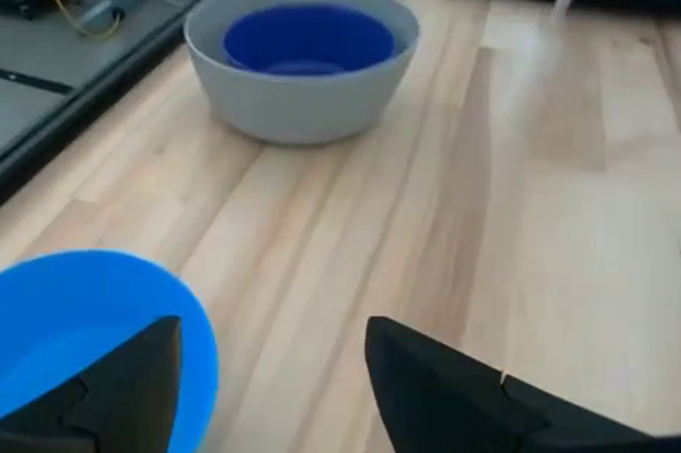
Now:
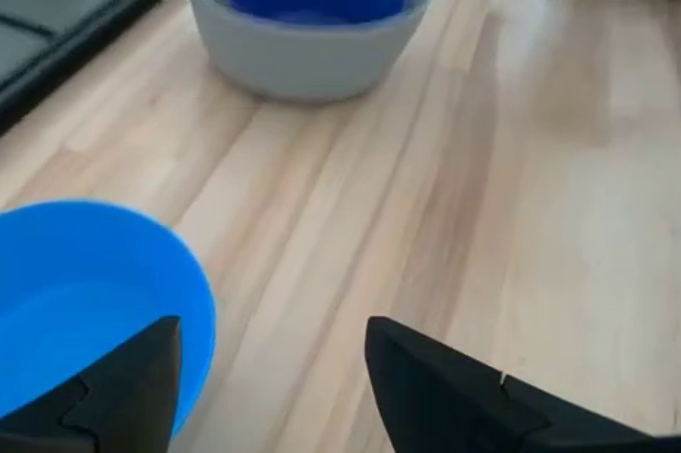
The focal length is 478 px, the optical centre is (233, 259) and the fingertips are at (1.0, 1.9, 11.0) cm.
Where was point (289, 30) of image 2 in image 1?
[283, 80]
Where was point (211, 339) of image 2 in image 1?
[214, 379]
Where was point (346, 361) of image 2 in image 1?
[355, 391]
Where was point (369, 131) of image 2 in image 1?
[368, 169]
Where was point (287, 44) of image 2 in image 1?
[283, 93]
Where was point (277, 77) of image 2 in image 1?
[275, 125]
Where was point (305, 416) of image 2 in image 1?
out of view
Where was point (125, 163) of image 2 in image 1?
[135, 209]
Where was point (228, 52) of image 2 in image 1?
[229, 102]
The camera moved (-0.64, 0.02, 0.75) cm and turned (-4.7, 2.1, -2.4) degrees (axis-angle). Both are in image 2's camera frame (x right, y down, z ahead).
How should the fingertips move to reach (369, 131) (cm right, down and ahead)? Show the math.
Match in image 1: (368, 169)
Lens distortion: small
With the camera's turn undone = (368, 169) rotated by (4.7, -2.1, 2.4) degrees = (356, 134)
Parallax in x = 356 − 369 = -13 px
Pixels from centre = 356 − 233 = 123 px
Depth = (focal length × move right − pixels from centre × move ahead) ÷ parallax = (478 × (-0.64) − 123 × 0.75) ÷ (-13) = (-305.92 − 92.25) ÷ (-13) = -398.17 ÷ (-13) = 30.6 cm
Right of the camera = (x − centre x) × depth ÷ focal length = (369 − 233) × 30.6 ÷ 478 = 8.7 cm
Down from the camera = (y − centre y) × depth ÷ focal length = (131 − 259) × 30.6 ÷ 478 = -8.2 cm
Offset = (right, down, depth) − fingertips = (8.7, -8.2, 30.6) − (1.0, 1.9, 11.0) = (7.7, -10.1, 19.6) cm
If I closed now, would that point be between the fingertips? no
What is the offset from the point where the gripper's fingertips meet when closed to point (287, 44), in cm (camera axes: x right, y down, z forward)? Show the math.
Match in image 1: (283, 93)
Lens distortion: small
With the camera's turn undone = (283, 93) rotated by (4.7, -2.1, 2.4) degrees = (275, 50)
Parallax in x = 275 − 287 = -12 px
Pixels from centre = 275 − 233 = 42 px
Depth = (focal length × move right − pixels from centre × move ahead) ÷ parallax = (478 × (-0.64) − 42 × 0.75) ÷ (-12) = (-305.92 − 31.5) ÷ (-12) = -337.42 ÷ (-12) = 28.1 cm
Right of the camera = (x − centre x) × depth ÷ focal length = (287 − 233) × 28.1 ÷ 478 = 3.2 cm
Down from the camera = (y − centre y) × depth ÷ focal length = (44 − 259) × 28.1 ÷ 478 = -12.6 cm
Offset = (right, down, depth) − fingertips = (3.2, -12.6, 28.1) − (1.0, 1.9, 11.0) = (2.2, -14.5, 17.1) cm
If I closed now, would that point be between the fingertips? no
